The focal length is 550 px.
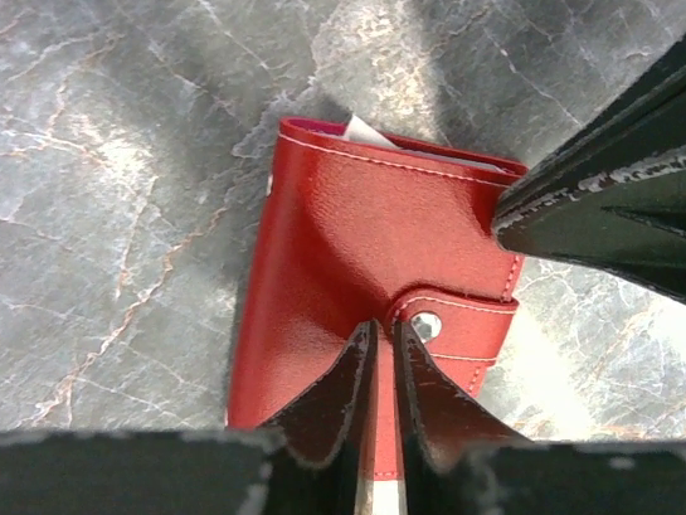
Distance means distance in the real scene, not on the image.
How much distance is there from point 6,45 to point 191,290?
0.070 metres

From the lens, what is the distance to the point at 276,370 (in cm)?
15.3

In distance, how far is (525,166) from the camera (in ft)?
0.504

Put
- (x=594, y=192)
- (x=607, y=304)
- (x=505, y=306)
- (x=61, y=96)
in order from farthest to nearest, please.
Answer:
(x=607, y=304) > (x=505, y=306) > (x=61, y=96) > (x=594, y=192)

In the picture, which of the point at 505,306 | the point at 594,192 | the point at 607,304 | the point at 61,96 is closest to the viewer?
the point at 594,192

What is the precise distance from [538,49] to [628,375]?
133 mm

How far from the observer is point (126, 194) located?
0.463ft

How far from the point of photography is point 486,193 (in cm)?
14.0

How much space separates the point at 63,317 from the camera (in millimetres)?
152

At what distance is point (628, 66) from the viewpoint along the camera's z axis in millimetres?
149

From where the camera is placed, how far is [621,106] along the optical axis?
10.4 cm

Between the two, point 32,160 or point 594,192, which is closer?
point 594,192

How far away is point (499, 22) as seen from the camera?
0.453ft

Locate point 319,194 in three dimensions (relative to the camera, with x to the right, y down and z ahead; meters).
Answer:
(-0.005, -0.015, 0.132)

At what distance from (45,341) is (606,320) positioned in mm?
179

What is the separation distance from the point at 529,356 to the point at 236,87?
0.132m

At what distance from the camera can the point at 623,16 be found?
0.143m

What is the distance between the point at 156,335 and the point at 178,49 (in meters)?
0.077

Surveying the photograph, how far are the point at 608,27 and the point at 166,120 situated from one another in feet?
0.388

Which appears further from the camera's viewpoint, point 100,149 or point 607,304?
point 607,304

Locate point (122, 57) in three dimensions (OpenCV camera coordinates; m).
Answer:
(-0.049, -0.045, 0.128)

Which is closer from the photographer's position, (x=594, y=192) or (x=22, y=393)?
(x=594, y=192)

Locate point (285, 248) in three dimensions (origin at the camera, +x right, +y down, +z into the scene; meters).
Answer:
(-0.014, -0.002, 0.139)
